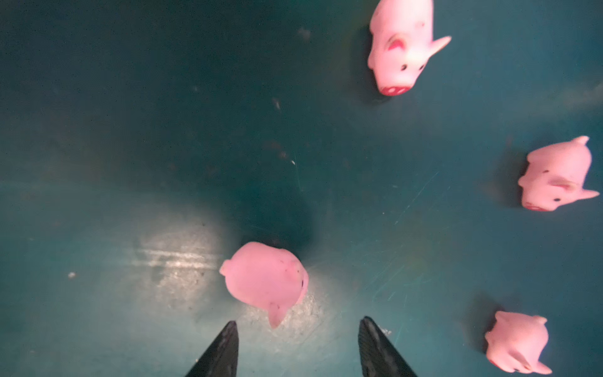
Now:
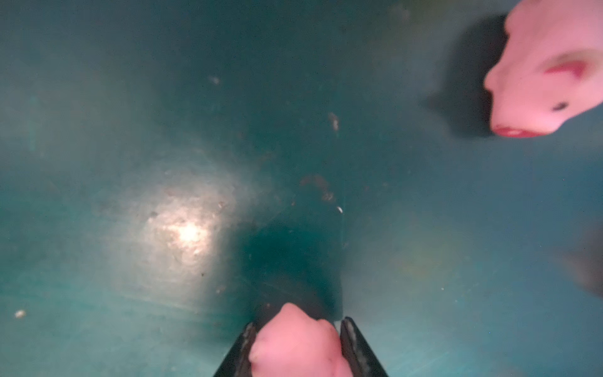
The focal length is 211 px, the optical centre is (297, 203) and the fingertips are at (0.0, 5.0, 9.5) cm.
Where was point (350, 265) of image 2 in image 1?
[311, 204]
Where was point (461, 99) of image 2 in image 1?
[361, 78]
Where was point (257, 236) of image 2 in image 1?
[238, 190]
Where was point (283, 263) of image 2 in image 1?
[261, 208]
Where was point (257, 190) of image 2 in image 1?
[233, 156]
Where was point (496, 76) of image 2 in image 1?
[371, 59]
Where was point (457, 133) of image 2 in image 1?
[362, 100]
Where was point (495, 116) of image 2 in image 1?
[378, 82]
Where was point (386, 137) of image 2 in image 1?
[314, 109]
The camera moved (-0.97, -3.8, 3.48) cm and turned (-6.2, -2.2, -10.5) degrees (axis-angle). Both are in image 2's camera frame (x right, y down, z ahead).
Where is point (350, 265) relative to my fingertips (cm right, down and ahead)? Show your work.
In image 1: (311, 204)
Lens distortion: small
Corrected for the turn = (311, 204) rotated by (6.2, 2.2, 10.5) degrees = (321, 184)
Disparity in y = 184 - 265 = -81 px
Pixels from centre = 184 - 203 = -19 px
Depth = (focal length * move down - pixels from centre * move ahead) / disparity = (211 * (-3.8) - (-19) * 3.48) / (-81) = (-801.8 - (-66.12)) / (-81) = -735.68 / (-81) = 9.1 cm
Right of the camera: about 2.3 cm
Down from the camera: about 2.5 cm
Offset = (right, down, depth) - fingertips = (2.3, 2.5, 9.1) - (0.0, 5.0, 9.5) = (2.3, -2.5, -0.4) cm
Between the fingers? no
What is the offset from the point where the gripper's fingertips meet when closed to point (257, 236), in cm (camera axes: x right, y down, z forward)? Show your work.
In image 1: (238, 190)
Lens distortion: small
Corrected for the turn = (238, 190) rotated by (6.2, 2.2, 10.5) degrees = (251, 157)
Disparity in y = 157 - 236 = -79 px
Pixels from centre = 157 - 203 = -46 px
Depth = (focal length * move down - pixels from centre * move ahead) / disparity = (211 * (-3.8) - (-46) * 3.48) / (-79) = (-801.8 - (-160.08)) / (-79) = -641.72 / (-79) = 8.1 cm
Right of the camera = (x - centre x) * depth / focal length = (257 - 297) * 8.1 / 211 = -1.5 cm
Down from the camera = (y - centre y) * depth / focal length = (236 - 203) * 8.1 / 211 = 1.3 cm
Offset = (right, down, depth) - fingertips = (-1.5, 1.3, 8.1) - (0.0, 5.0, 9.5) = (-1.5, -3.7, -1.4) cm
Between the fingers? no
